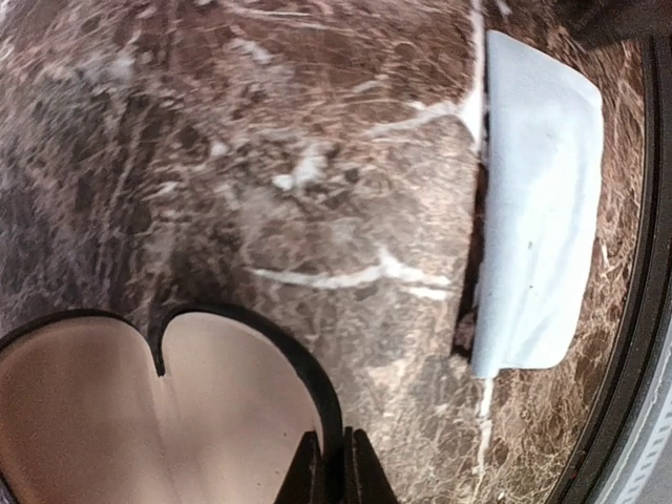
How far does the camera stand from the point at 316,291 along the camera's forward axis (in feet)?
0.399

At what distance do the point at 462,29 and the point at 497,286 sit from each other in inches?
3.97

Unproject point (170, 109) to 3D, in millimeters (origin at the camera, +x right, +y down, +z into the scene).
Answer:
(-54, -49, 109)

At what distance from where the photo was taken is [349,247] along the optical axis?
12.1cm

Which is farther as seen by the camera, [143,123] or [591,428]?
[591,428]

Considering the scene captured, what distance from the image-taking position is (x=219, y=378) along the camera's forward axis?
10.5cm

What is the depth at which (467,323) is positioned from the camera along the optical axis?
130mm

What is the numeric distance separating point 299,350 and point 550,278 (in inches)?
4.18

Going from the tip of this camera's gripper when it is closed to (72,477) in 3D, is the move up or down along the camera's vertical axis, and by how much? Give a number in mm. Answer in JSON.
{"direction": "down", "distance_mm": 30}

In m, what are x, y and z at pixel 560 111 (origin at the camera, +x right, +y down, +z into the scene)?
(0.100, -0.061, 0.125)

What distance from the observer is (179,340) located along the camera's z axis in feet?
0.371

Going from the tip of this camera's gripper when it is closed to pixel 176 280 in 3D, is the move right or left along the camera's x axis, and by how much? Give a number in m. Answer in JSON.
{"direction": "left", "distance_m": 0.054}

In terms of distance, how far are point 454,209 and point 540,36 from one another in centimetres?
9.6

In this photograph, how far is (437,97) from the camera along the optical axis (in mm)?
120

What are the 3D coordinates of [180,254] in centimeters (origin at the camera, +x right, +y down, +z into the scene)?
(-5.0, 0.0, 11.5)

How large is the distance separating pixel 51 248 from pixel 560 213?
0.203 m

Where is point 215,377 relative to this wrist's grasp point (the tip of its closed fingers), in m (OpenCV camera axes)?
(-0.038, -0.015, 0.013)

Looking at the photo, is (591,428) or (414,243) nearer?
(414,243)

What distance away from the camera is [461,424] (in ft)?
0.442

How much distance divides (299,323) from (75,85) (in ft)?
0.408

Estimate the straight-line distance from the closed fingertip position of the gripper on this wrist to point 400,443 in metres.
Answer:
0.054

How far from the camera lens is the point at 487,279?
0.388 ft

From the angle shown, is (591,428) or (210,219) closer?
(210,219)

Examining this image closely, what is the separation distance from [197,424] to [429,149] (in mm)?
127

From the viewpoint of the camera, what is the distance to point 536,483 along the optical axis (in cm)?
14.6
